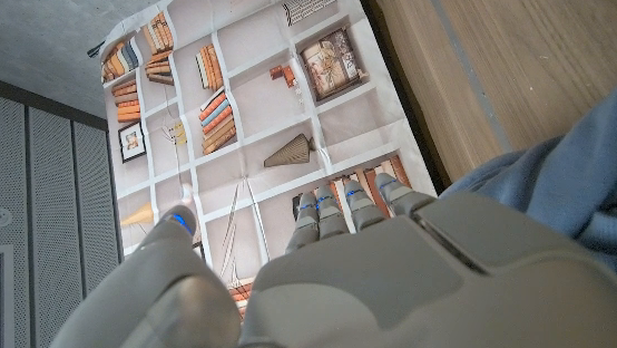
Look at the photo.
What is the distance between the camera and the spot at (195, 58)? 714mm
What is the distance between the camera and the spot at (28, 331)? 893mm
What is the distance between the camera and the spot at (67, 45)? 1010mm
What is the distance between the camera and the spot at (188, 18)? 763mm
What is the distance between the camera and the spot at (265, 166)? 623mm
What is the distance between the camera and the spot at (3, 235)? 902mm
